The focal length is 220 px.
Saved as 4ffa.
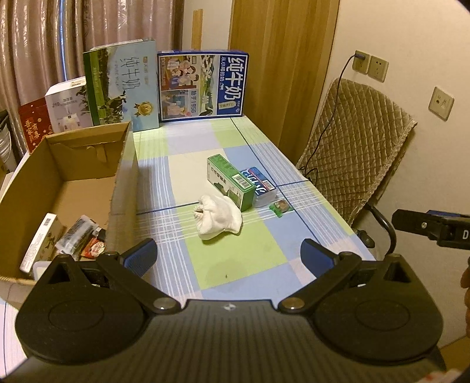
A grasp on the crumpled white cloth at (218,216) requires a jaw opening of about 8.3 centimetres.
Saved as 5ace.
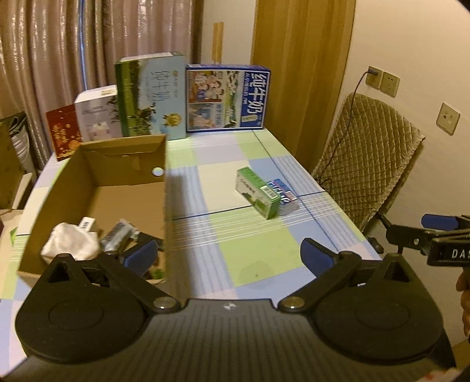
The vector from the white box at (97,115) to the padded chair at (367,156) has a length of 99.6 centimetres.
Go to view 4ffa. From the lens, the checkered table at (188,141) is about 58.8 centimetres away.
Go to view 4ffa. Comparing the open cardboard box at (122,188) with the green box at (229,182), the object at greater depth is the green box.
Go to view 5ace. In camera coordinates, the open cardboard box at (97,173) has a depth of 46.3 centimetres.
